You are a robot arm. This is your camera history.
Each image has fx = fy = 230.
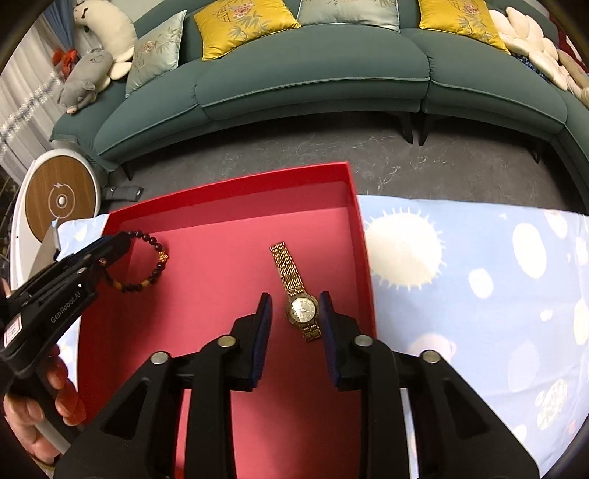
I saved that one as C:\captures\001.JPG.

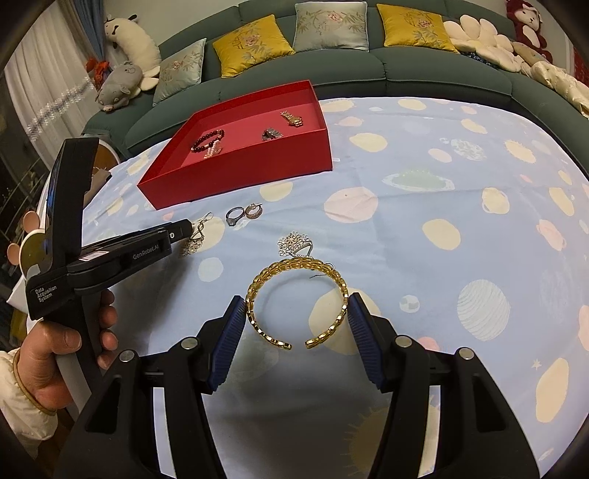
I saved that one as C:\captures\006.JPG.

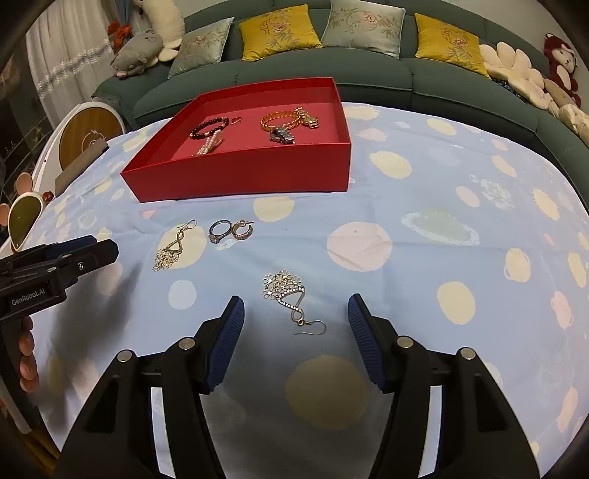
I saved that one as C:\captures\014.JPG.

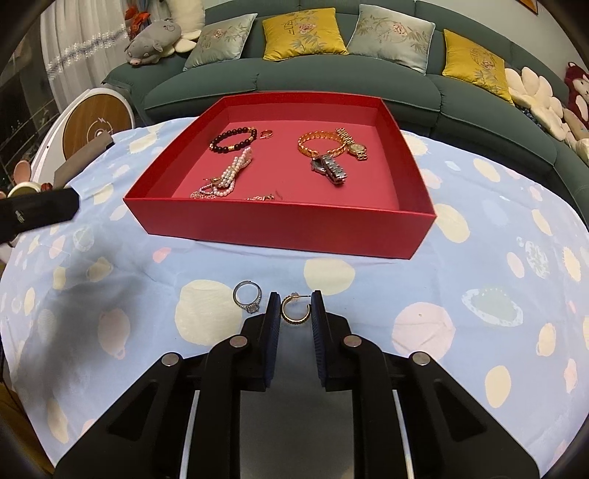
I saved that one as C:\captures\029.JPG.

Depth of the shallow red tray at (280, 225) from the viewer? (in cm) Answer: 14.8 centimetres
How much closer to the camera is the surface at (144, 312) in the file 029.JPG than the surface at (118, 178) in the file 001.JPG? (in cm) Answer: 96.2 centimetres
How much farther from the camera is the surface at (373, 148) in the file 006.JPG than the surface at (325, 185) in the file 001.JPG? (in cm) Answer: 8.3 centimetres
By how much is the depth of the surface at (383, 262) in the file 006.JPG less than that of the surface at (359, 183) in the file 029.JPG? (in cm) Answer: 6.0 centimetres
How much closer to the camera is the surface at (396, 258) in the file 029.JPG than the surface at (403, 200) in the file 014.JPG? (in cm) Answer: 2.4 centimetres
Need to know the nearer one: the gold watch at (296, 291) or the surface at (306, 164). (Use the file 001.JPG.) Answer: The gold watch at (296, 291)
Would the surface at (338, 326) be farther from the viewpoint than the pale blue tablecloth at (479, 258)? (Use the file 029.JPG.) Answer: No
